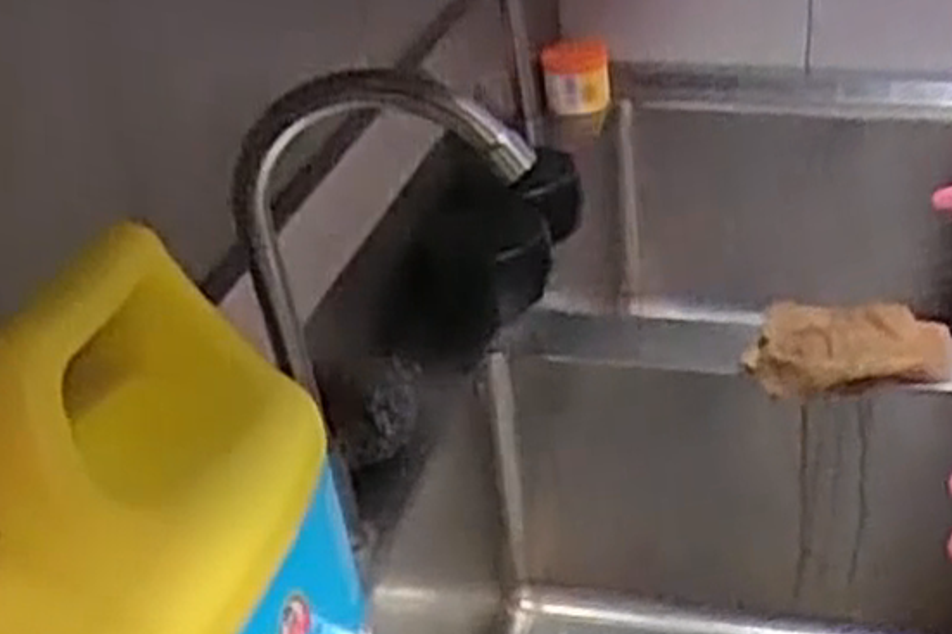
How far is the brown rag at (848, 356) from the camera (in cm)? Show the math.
Opposite edges: (742, 353), (951, 353)
Actual size: about 15.0 cm
Apparent size = 951 - 742 = 209 px
Focal length: about 1320 px
Depth = focal length * actual size / apparent size = 1320 * 15.0 / 209 = 94.7 cm
